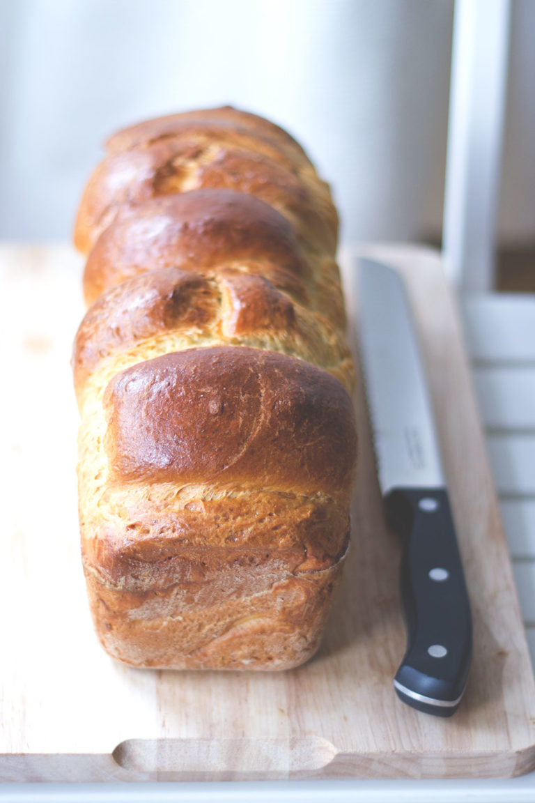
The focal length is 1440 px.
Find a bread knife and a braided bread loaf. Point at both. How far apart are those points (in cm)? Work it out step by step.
Bread knife: pixel (414, 496), depth ≈ 71.5 cm
Braided bread loaf: pixel (213, 396), depth ≈ 60.3 cm
Offset across the image ≈ 10.8 cm
Depth offset = 71.5 − 60.3 = 11.2 cm
Distance = √(offset across the image² + depth offset²) = √(10.8² + 11.2²) = 15.6 cm
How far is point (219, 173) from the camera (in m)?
0.759
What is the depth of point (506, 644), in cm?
67.0
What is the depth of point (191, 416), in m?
0.599
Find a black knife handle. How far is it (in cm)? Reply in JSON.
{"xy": [430, 602], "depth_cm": 65.5}
